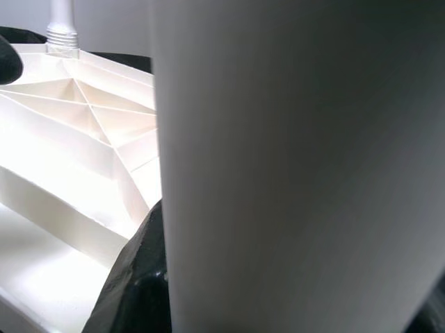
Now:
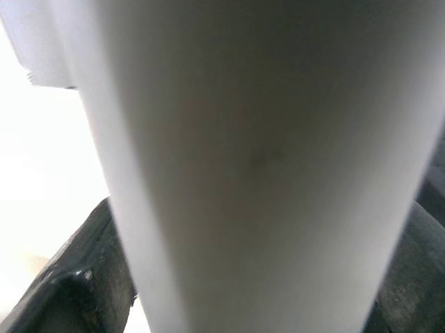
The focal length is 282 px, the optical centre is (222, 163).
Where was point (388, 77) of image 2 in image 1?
out of view
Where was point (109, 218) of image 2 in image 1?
on the gripper
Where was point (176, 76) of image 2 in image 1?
out of view
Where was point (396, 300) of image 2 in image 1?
out of view
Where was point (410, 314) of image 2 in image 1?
out of view
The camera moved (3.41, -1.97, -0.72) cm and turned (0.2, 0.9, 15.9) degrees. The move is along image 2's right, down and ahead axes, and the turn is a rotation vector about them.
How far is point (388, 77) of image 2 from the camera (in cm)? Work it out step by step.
Match in image 1: out of view, so can't triangulate
Estimated depth ≈ 4.3 cm
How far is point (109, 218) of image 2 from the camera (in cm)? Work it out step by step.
Match in image 1: it moves with the camera, so can't triangulate
Estimated depth ≈ 6.7 cm
